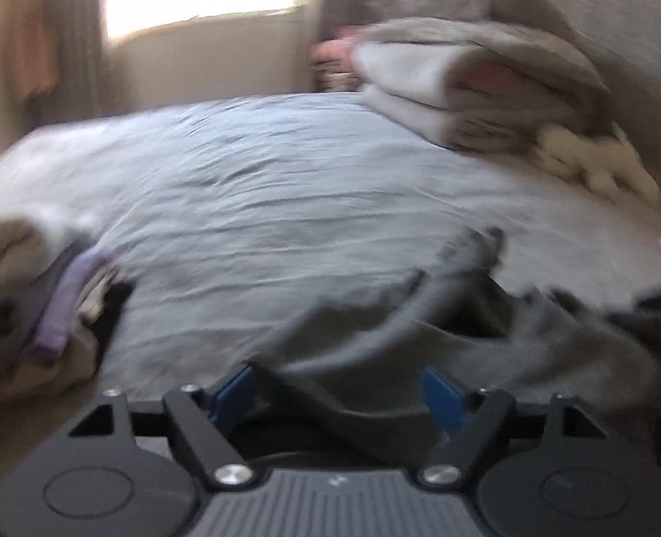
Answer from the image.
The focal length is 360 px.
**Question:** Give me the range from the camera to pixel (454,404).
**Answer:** Approximately 10.4 cm

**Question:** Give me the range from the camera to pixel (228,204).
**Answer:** Approximately 44.8 cm

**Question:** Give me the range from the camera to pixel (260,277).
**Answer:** Approximately 31.6 cm

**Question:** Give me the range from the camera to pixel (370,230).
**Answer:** Approximately 39.3 cm

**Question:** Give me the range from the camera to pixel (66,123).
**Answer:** Approximately 170.5 cm

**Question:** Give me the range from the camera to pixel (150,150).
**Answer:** Approximately 70.3 cm

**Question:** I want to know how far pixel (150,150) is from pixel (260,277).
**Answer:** Approximately 58.7 cm

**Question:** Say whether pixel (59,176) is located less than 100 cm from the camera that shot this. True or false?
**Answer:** True

